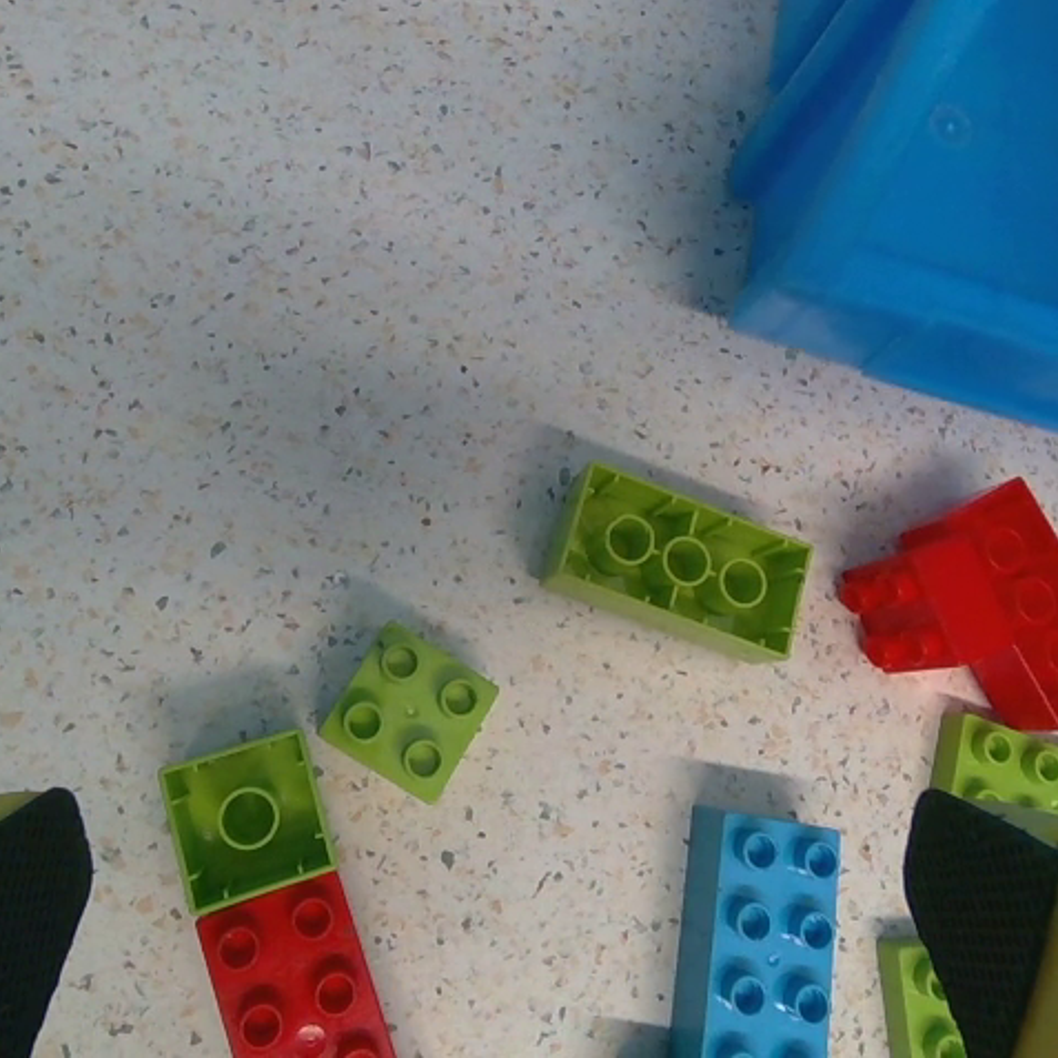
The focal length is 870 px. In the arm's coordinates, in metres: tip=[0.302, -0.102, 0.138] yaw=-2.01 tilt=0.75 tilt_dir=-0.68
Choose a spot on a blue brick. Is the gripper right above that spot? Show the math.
Blue brick: pixel (753, 926)
Spot straight below the gripper: (394, 792)
Gap right in the image ≈ 0.086 m
Gap up in the image ≈ -0.032 m
Image right, in the arm's axes = (cos(yaw), sin(yaw)) = (cos(-2.01), sin(-2.01)) = (-0.425, -0.905)
Image up, in the arm's axes = (-sin(yaw), cos(yaw)) = (0.905, -0.425)
Move = gap right × image right + gap up × image up = 0.086 × (-0.425, -0.905) + (-0.032) × (0.905, -0.425) = (-0.066, -0.064) m
Target = tip + move = (0.302, -0.102) + (-0.066, -0.064) = (0.236, -0.166) m
Distance to move = √((-0.066)² + (-0.064)²) = 0.092 m
Lined up (within 0.02 m)? 0.092 ≥ 0.02, so no
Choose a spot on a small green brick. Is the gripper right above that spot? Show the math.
Small green brick: pixel (409, 706)
Spot straight below the gripper: (394, 792)
Gap right in the image ≈ 0.002 m
Gap up in the image ≈ 0.019 m
Image right, in the arm's axes = (cos(yaw), sin(yaw)) = (cos(-2.01), sin(-2.01)) = (-0.425, -0.905)
Image up, in the arm's axes = (-sin(yaw), cos(yaw)) = (0.905, -0.425)
Move = gap right × image right + gap up × image up = 0.002 × (-0.425, -0.905) + 0.019 × (0.905, -0.425) = (0.016, -0.010) m
Target = tip + move = (0.302, -0.102) + (0.016, -0.010) = (0.318, -0.112) m
Distance to move = √(0.016² + (-0.010)²) = 0.019 m
Lined up (within 0.02 m)? 0.019 < 0.02, so yes
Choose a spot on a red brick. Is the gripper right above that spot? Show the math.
Red brick: pixel (983, 604)
Spot straight below the gripper: (394, 792)
Gap right in the image ≈ 0.149 m
Gap up in the image ≈ 0.046 m
Image right, in the arm's axes = (cos(yaw), sin(yaw)) = (cos(-2.01), sin(-2.01)) = (-0.425, -0.905)
Image up, in the arm's axes = (-sin(yaw), cos(yaw)) = (0.905, -0.425)
Move = gap right × image right + gap up × image up = 0.149 × (-0.425, -0.905) + 0.046 × (0.905, -0.425) = (-0.022, -0.154) m
Target = tip + move = (0.302, -0.102) + (-0.022, -0.154) = (0.280, -0.256) m
Distance to move = √((-0.022)² + (-0.154)²) = 0.156 m
Lined up (within 0.02 m)? 0.156 ≥ 0.02, so no
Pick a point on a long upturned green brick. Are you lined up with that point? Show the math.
Long upturned green brick: pixel (682, 560)
Spot straight below the gripper: (394, 792)
Gap right in the image ≈ 0.073 m
Gap up in the image ≈ 0.058 m
Image right, in the arm's axes = (cos(yaw), sin(yaw)) = (cos(-2.01), sin(-2.01)) = (-0.425, -0.905)
Image up, in the arm's axes = (-sin(yaw), cos(yaw)) = (0.905, -0.425)
Move = gap right × image right + gap up × image up = 0.073 × (-0.425, -0.905) + 0.058 × (0.905, -0.425) = (0.021, -0.091) m
Target = tip + move = (0.302, -0.102) + (0.021, -0.091) = (0.323, -0.193) m
Distance to move = √(0.021² + (-0.091)²) = 0.093 m
Lined up (within 0.02 m)? 0.093 ≥ 0.02, so no
